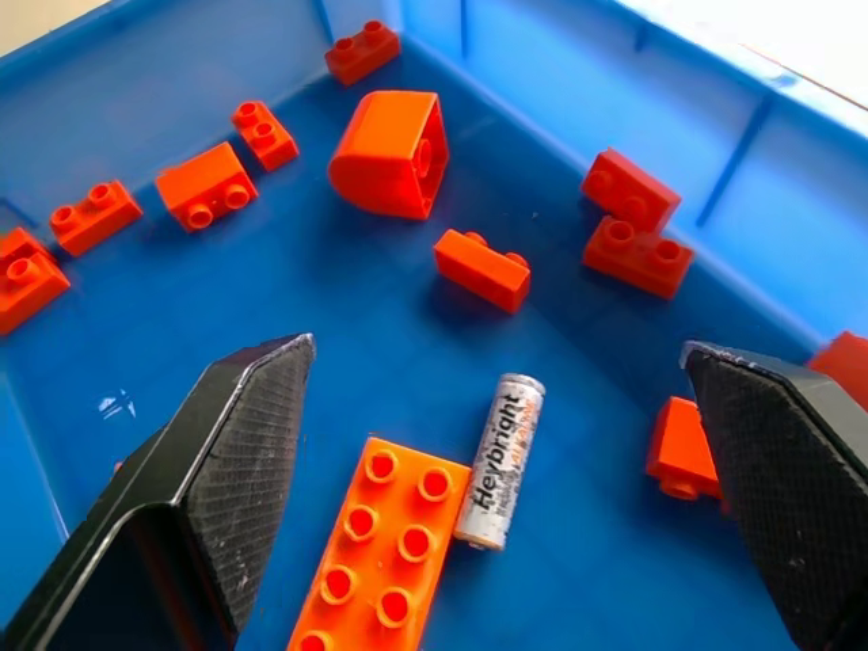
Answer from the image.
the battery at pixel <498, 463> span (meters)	0.048
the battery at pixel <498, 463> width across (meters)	0.014
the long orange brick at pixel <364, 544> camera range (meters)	0.140
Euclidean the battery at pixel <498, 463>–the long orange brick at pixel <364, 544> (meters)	0.041
